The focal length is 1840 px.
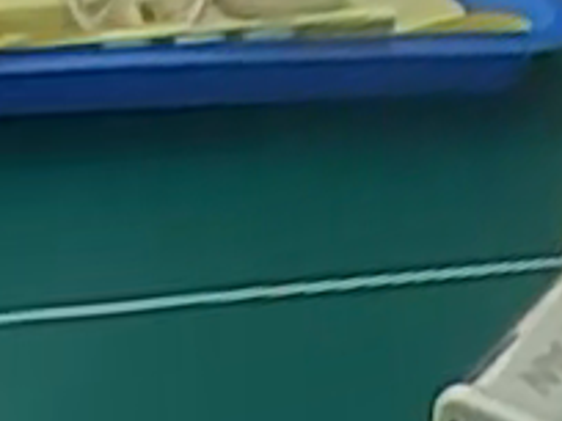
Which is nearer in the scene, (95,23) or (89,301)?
(89,301)

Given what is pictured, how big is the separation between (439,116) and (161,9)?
111 mm

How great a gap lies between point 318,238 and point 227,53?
3.73 inches

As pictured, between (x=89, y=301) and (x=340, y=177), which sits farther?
(x=340, y=177)

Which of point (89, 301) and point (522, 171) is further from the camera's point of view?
point (522, 171)

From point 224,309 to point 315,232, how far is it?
0.168ft

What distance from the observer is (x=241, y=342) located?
580 mm

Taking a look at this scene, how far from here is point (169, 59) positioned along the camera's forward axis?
2.139 ft

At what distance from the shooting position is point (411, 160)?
658 mm

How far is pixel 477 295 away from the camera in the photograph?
1.923 feet

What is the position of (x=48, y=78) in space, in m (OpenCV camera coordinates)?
(-0.080, -0.046, 0.639)

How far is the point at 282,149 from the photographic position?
0.67 m

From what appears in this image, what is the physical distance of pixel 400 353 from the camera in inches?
23.49

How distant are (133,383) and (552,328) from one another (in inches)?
5.91

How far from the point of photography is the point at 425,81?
0.69 metres

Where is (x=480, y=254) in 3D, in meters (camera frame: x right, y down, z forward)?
(0.064, 0.014, 0.587)

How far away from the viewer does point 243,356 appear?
1.919 feet

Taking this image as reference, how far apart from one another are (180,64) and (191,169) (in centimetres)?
3.7

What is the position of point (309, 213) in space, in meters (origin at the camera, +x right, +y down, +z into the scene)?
(0.010, 0.001, 0.620)

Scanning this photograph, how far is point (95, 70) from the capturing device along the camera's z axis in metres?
0.65

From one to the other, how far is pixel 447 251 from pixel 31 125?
16.2cm
